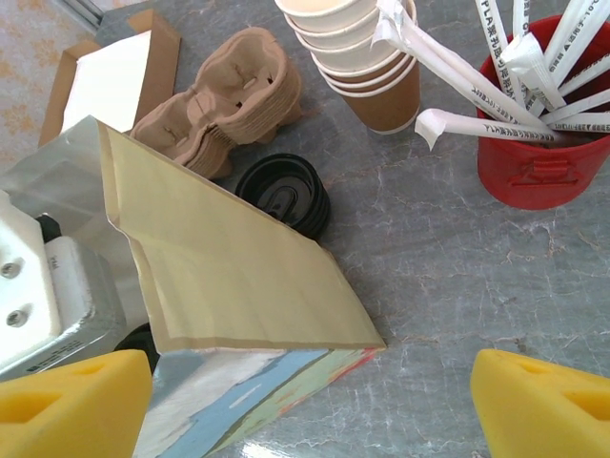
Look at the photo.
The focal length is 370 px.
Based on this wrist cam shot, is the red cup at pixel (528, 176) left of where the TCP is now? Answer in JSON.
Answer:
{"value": false}
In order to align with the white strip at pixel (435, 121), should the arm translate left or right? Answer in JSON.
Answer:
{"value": "right"}
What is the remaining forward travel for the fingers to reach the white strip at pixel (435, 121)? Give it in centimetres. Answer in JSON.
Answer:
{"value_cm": 11.9}
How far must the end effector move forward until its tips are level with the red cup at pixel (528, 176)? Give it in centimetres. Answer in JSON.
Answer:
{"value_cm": 17.2}
